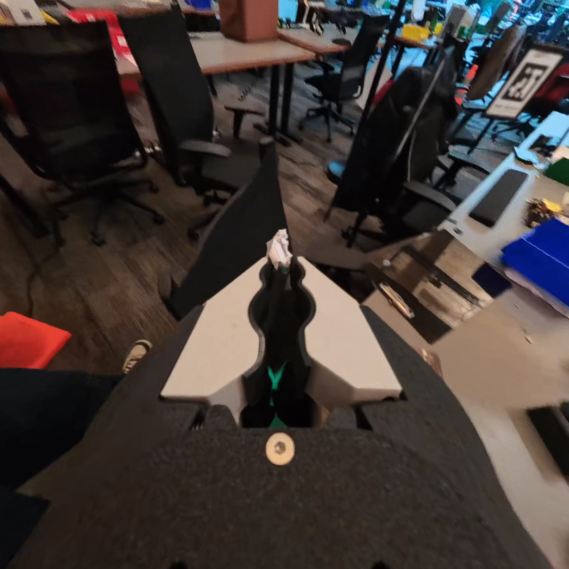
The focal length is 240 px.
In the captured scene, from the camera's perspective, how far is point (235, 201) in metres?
0.40

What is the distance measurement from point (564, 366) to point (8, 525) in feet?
3.69

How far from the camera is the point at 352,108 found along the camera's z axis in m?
3.47

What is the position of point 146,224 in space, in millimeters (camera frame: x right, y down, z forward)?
(-985, -429, 1708)

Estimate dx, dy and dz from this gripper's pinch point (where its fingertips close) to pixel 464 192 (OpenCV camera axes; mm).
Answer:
(1849, -927, 2299)

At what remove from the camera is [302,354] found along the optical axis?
0.247ft

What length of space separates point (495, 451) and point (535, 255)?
1.997ft

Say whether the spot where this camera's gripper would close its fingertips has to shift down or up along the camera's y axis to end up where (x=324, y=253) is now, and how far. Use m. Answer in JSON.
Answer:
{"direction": "up", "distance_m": 0.090}

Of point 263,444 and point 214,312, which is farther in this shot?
point 214,312

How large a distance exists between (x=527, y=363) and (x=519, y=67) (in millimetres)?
1499

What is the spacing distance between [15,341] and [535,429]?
1724 mm

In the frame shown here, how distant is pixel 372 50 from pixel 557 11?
438.3 cm

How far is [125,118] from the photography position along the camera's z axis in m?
1.32

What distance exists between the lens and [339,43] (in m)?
2.13

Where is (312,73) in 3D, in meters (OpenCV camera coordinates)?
(0.501, -3.727, 4.226)

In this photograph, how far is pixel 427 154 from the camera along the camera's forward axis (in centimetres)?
125.7

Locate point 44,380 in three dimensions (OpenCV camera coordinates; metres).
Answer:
(-0.396, 0.159, 0.393)

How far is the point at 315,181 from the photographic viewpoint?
2268 millimetres

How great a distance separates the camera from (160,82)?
3.395 feet

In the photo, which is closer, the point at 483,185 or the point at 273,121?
the point at 483,185

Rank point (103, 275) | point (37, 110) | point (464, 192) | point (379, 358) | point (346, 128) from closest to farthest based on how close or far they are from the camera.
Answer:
point (379, 358)
point (37, 110)
point (103, 275)
point (464, 192)
point (346, 128)

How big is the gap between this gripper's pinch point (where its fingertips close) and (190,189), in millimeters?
2140

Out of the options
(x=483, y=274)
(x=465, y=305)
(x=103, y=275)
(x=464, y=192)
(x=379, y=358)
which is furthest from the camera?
(x=464, y=192)

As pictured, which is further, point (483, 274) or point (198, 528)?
point (483, 274)

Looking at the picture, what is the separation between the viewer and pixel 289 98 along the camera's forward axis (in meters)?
2.49

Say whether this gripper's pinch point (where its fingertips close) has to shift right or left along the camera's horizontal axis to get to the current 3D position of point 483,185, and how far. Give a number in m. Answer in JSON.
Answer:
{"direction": "right", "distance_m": 0.971}

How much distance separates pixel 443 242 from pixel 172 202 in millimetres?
1834
